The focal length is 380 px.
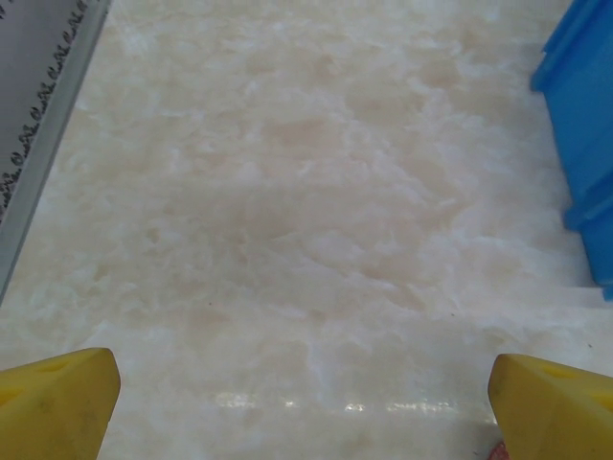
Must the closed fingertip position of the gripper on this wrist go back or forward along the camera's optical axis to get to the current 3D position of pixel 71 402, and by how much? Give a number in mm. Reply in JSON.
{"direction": "back", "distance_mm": 17}

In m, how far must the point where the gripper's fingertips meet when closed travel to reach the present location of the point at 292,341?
0.176

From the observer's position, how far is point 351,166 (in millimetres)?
318

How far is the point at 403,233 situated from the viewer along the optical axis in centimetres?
29.1

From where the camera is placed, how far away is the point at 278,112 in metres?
0.345

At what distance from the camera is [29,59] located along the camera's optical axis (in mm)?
413

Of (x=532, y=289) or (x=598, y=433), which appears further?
(x=532, y=289)

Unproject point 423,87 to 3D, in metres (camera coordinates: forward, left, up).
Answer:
(0.347, -0.114, 0.135)

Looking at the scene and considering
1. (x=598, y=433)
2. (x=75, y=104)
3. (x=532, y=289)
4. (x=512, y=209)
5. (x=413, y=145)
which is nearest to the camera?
(x=598, y=433)

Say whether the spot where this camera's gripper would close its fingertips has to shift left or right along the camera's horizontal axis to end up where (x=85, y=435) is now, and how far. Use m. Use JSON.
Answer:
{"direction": "left", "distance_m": 0.048}

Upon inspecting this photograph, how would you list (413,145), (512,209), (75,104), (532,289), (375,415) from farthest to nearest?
(75,104), (413,145), (512,209), (532,289), (375,415)

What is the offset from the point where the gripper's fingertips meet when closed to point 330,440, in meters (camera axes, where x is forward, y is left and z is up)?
(0.145, -0.019, -0.098)

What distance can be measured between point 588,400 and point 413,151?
0.275m

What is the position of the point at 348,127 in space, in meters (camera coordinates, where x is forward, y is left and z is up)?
(0.334, -0.043, 0.093)

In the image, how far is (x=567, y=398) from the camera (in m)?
0.069

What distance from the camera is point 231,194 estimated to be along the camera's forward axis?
31.4 centimetres

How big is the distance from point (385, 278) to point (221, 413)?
0.482 feet

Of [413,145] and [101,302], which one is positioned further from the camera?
[413,145]

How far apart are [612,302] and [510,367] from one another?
213 millimetres

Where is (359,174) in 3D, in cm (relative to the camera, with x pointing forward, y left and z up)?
(31.4, -5.0, 4.9)

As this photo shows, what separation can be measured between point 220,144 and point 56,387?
0.285 metres

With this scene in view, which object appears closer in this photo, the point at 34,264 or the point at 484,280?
the point at 484,280

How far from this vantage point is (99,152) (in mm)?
339

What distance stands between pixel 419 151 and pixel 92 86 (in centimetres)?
32.3

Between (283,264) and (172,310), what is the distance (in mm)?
89

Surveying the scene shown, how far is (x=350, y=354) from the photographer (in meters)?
0.259

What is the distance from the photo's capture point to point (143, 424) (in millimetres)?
249
